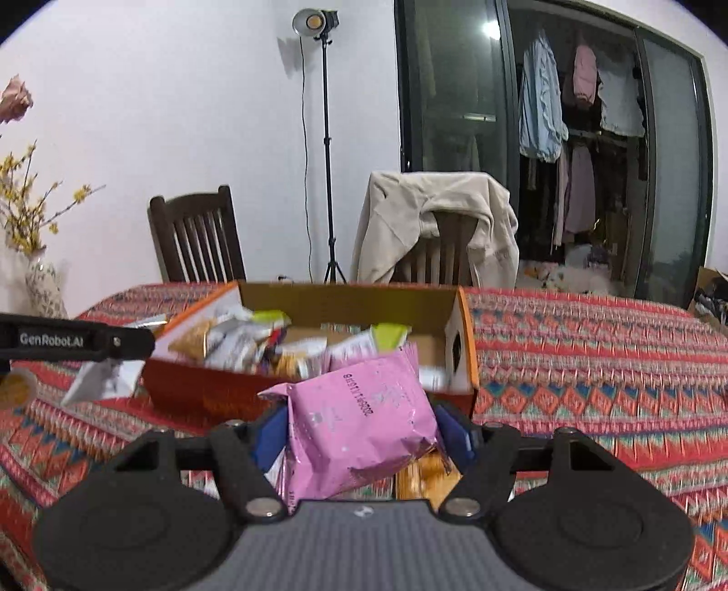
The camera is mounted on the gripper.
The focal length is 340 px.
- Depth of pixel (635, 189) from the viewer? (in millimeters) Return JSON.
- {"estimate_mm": 2509}
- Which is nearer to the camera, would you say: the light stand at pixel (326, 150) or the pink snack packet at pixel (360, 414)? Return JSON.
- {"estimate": "pink snack packet"}
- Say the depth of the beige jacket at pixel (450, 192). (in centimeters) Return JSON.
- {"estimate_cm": 103.6}
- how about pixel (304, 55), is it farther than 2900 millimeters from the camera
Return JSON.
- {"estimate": false}
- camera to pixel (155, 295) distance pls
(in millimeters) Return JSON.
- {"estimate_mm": 667}
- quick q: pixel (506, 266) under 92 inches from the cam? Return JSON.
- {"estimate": true}
